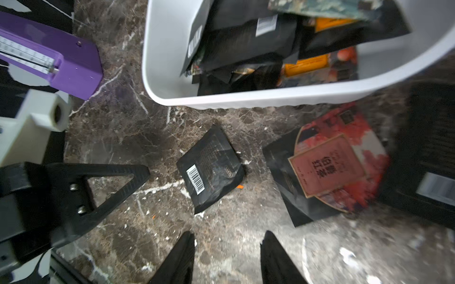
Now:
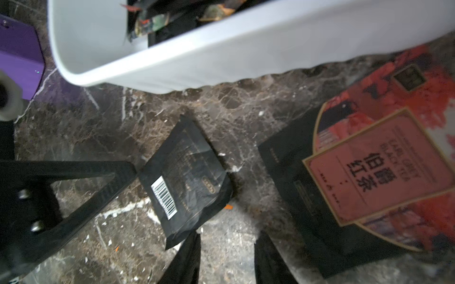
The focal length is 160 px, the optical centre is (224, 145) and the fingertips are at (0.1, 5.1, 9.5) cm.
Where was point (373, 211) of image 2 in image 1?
[324, 189]
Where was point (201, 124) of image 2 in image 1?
[225, 131]
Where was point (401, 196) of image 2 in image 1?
[338, 181]
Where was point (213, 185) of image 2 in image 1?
[231, 172]
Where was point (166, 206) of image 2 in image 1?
[196, 185]
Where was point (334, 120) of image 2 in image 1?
[307, 136]
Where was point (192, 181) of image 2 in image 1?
[217, 168]
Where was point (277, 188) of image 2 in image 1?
[272, 175]
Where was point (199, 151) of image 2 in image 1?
[223, 149]
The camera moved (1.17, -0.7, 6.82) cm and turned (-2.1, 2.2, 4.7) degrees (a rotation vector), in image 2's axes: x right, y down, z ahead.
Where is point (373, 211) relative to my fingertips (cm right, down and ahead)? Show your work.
In image 1: (324, 189)
Lens distortion: small
Corrected for the turn = (324, 189) rotated by (2.1, -2.2, -4.7) degrees = (318, 174)
Parallax in x = 318 - 373 = -55 px
Pixels from centre = 318 - 224 = 94 px
Depth = (focal length * move right - pixels from centre * move ahead) / parallax = (160 * 1.17 - 94 * 6.82) / (-55) = (187.2 - 641.08) / (-55) = -453.88 / (-55) = 8.3 cm
Right of the camera ≈ 7.7 cm
Down from the camera ≈ 3.2 cm
From the fingertips = (right, down, depth) - fingertips = (7.7, 3.2, 8.3) - (0.1, 5.1, 9.5) = (7.6, -1.9, -1.2) cm
Between the fingers? no
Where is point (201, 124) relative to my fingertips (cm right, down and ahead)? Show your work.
In image 1: (225, 131)
Lens distortion: small, but non-square pixels can throw off triangulation
Depth by eye ≈ 13.4 cm
Right of the camera = (x - centre x) * depth / focal length = (201 - 224) * 13.4 / 160 = -1.9 cm
Down from the camera = (y - centre y) * depth / focal length = (124 - 145) * 13.4 / 160 = -1.8 cm
From the fingertips = (right, down, depth) - fingertips = (-1.9, -1.8, 13.4) - (0.1, 5.1, 9.5) = (-2.0, -6.9, 3.9) cm
Between the fingers? no
